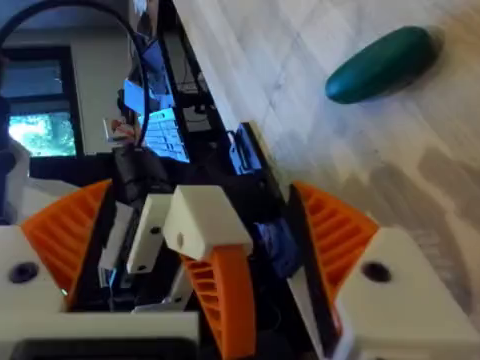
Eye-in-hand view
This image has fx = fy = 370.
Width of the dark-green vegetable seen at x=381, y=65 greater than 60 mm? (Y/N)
N
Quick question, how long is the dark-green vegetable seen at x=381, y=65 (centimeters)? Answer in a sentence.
The true length of the dark-green vegetable seen at x=381, y=65, not its pixel size, is 7.5 cm.
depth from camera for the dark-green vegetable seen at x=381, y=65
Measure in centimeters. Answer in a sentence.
The dark-green vegetable seen at x=381, y=65 has a depth from the camera of 23.5 cm.
